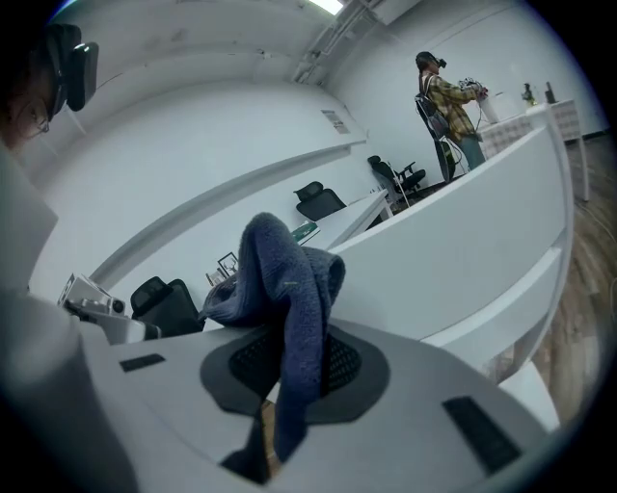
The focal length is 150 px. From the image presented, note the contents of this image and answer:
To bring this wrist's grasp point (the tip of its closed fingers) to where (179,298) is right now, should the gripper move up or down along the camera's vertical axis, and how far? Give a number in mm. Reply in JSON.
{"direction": "down", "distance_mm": 330}

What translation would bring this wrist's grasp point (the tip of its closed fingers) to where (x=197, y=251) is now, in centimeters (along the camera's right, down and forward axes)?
(-86.7, -0.6, 93.9)

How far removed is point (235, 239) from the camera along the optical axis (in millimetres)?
1196

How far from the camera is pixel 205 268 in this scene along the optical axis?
1.066 m

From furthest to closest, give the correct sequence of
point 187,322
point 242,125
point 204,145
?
point 242,125, point 204,145, point 187,322

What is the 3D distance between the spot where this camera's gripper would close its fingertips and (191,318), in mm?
1207

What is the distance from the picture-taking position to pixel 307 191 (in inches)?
54.62

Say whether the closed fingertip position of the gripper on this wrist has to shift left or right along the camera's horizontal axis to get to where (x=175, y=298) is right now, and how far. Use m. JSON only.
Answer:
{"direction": "left", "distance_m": 0.934}

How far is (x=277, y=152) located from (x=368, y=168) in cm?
169.1

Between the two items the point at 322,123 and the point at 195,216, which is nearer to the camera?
the point at 195,216

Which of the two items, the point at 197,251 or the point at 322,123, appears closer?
the point at 197,251

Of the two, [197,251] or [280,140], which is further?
[280,140]

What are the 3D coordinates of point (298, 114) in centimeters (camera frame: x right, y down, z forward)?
(-6.9, -176.1, 155.0)

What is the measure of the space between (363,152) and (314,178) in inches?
55.11

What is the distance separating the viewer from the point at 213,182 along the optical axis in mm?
1020

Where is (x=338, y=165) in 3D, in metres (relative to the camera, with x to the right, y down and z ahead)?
(0.502, -1.156, 1.893)

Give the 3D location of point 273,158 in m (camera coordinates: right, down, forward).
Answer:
(-0.298, -0.866, 1.297)

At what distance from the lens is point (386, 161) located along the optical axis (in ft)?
7.443

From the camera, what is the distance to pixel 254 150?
121.3cm

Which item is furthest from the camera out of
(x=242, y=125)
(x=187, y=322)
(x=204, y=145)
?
(x=242, y=125)

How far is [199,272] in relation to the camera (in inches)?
40.84

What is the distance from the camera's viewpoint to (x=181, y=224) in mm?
1002

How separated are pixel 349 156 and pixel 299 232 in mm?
2068

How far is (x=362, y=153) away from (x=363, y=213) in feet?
7.954

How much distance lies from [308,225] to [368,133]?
2749mm

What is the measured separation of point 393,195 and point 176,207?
287.6 centimetres

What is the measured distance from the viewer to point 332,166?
182.9 centimetres
